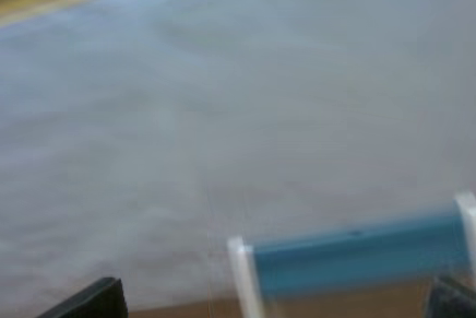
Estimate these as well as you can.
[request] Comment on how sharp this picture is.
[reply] The picture is quite blurry, with soft edges and little fine detail.
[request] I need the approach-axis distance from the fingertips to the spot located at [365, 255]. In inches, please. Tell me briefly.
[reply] Roughly 10.2 inches.
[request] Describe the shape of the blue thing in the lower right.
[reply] It is a long, roughly rectangular band that tilts slightly upward to the right.
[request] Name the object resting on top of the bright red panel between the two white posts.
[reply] The panel is blue, not red, and nothing is resting on it.
